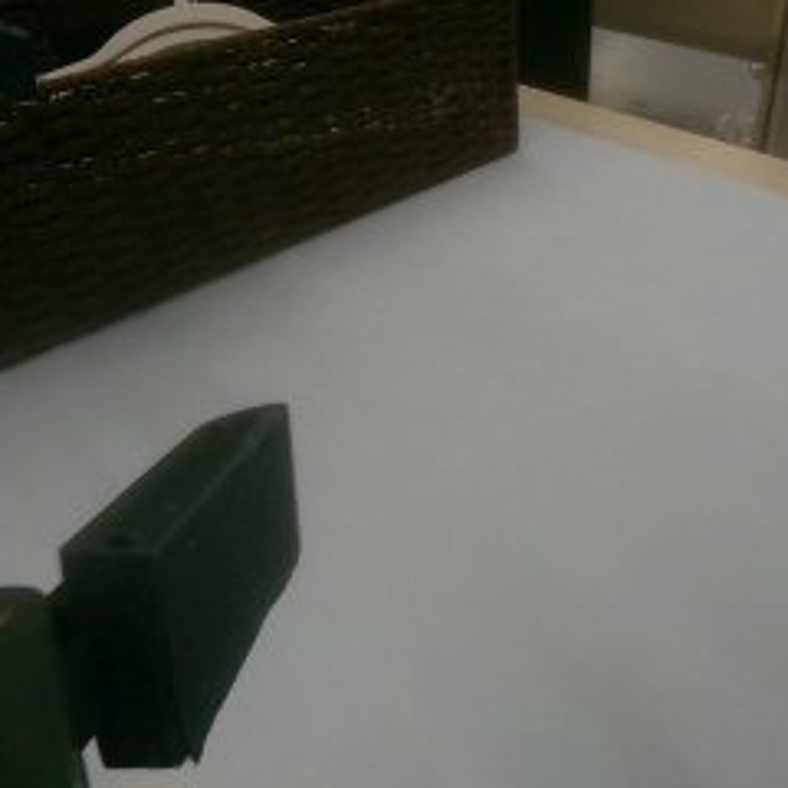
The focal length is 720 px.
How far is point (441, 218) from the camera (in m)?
0.453
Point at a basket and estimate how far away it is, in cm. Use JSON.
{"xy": [73, 201], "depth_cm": 34.3}
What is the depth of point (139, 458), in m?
0.300
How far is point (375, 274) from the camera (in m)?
0.403
